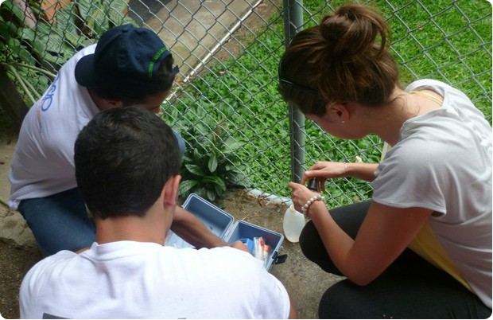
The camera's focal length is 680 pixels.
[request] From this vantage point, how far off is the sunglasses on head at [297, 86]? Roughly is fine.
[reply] 148 cm
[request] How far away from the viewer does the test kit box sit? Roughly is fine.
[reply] 199 cm
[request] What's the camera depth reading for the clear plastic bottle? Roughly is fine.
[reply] 202 cm
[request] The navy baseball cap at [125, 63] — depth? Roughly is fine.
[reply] 153 cm
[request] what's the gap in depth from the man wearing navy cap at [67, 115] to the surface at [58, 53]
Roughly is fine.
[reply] 82 cm
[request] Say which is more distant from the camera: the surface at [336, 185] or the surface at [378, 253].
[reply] the surface at [336, 185]
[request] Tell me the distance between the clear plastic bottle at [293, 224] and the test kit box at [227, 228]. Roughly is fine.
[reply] 20 cm
